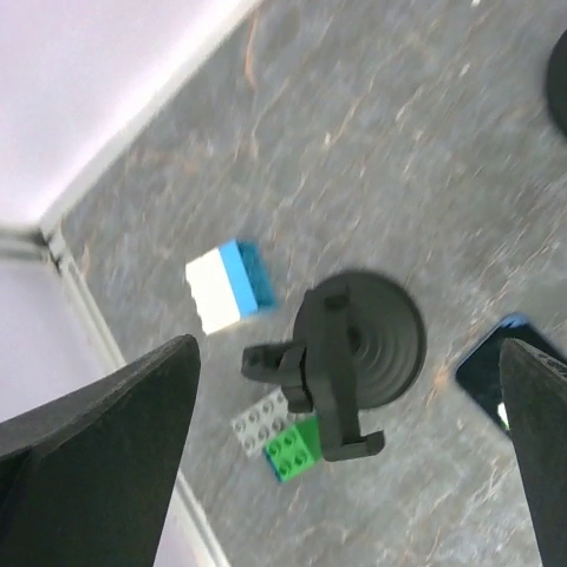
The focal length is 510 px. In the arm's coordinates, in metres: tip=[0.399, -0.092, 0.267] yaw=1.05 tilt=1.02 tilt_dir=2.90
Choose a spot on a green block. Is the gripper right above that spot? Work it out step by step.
Green block: pixel (292, 451)
Where the gripper would land: (493, 331)
Error right in the picture: about -0.139 m
Error up in the picture: about -0.088 m
Picture right, in the arm's axes = (cos(yaw), sin(yaw)) = (cos(1.05), sin(1.05)) = (0.498, 0.867)
Picture up, in the arm's axes = (-sin(yaw), cos(yaw)) = (-0.867, 0.498)
Move = error right * picture right + error up * picture up = -0.139 * (0.498, 0.867) + (-0.088) * (-0.867, 0.498) = (0.007, -0.164) m
New position = tip + move = (0.399, -0.092) + (0.007, -0.164) = (0.406, -0.256) m
Distance to move = sqrt(0.007^2 + (-0.164)^2) = 0.164 m
Lined up (within 0.02 m)? 0.164 >= 0.02, so no
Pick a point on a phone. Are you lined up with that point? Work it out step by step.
Phone: pixel (476, 375)
Where the gripper would land: (493, 331)
Error right in the picture: about -0.013 m
Error up in the picture: about -0.032 m
Picture right, in the arm's axes = (cos(yaw), sin(yaw)) = (cos(1.05), sin(1.05)) = (0.498, 0.867)
Picture up, in the arm's axes = (-sin(yaw), cos(yaw)) = (-0.867, 0.498)
Move = error right * picture right + error up * picture up = -0.013 * (0.498, 0.867) + (-0.032) * (-0.867, 0.498) = (0.021, -0.027) m
New position = tip + move = (0.399, -0.092) + (0.021, -0.027) = (0.420, -0.119) m
Distance to move = sqrt(0.021^2 + (-0.027)^2) = 0.034 m
Lined up (within 0.02 m)? 0.034 >= 0.02, so no
